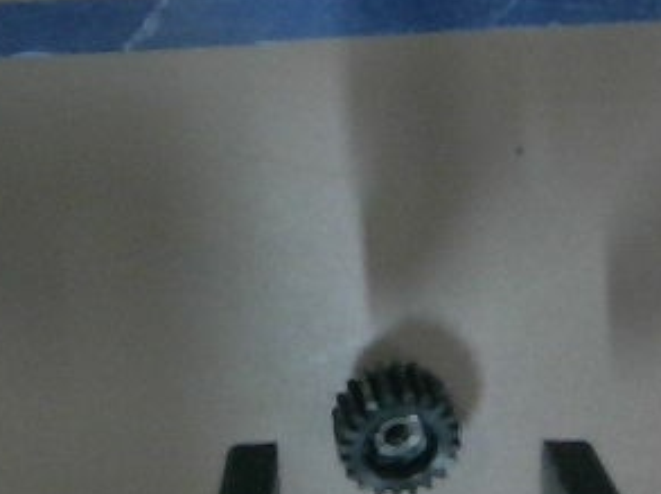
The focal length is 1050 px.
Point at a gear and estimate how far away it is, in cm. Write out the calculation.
Position in the image: (395, 420)
Endpoints: (372, 371), (419, 489)
Size in the image = sqrt((419 - 372)**2 + (489 - 371)**2) = 127 px
Physical size ~ 2.4 cm
Distance from the camera = focal length * physical size / size in the image = 1050 * 2.4 / 127 = 19.8 cm
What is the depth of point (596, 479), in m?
0.14
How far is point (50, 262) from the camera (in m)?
0.20
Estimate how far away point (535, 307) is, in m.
0.18
